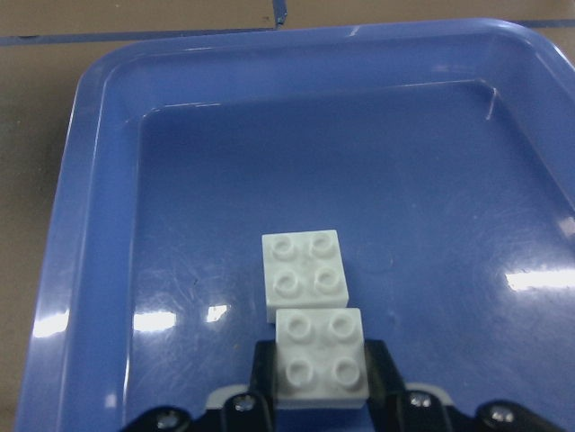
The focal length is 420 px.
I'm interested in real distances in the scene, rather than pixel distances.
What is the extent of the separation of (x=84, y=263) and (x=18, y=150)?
11.0cm

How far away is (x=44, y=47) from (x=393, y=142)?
9.48 inches

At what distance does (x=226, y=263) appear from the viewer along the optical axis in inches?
7.41

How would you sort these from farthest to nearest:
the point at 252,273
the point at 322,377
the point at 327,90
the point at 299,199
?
the point at 327,90 → the point at 299,199 → the point at 252,273 → the point at 322,377

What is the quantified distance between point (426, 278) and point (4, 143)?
9.21 inches

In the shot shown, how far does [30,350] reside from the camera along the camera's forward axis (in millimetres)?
137

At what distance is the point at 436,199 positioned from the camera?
0.21 m

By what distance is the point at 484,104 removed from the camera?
0.25 metres

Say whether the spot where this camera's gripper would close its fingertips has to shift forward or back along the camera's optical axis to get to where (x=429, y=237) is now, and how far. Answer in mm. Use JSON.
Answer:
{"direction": "forward", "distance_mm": 38}

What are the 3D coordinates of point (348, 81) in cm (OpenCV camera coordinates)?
(3.4, -8.0, 25.2)

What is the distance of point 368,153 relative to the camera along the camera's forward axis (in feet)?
0.75

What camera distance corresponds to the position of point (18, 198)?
208mm

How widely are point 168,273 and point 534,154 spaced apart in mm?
203

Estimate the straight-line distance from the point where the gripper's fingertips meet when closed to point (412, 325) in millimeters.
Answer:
44

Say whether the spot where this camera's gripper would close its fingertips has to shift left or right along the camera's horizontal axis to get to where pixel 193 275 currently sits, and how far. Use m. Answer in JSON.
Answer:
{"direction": "left", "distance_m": 0.055}

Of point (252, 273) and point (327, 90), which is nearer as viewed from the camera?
point (252, 273)

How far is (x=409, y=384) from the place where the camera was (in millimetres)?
158

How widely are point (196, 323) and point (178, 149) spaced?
0.10 meters

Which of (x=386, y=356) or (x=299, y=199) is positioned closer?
(x=386, y=356)

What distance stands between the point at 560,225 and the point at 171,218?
0.19 m

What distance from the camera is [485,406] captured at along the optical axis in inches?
4.26

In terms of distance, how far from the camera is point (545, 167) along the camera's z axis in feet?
0.73

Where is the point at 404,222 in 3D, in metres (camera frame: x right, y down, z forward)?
(0.054, 0.005, 0.202)

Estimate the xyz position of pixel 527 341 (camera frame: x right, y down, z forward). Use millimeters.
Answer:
(97, 53, 170)

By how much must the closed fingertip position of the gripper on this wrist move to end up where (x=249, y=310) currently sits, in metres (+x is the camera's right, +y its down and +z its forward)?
(-0.029, -0.019, 0.016)

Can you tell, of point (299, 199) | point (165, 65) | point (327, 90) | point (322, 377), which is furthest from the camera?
point (327, 90)

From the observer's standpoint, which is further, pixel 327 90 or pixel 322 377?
pixel 327 90
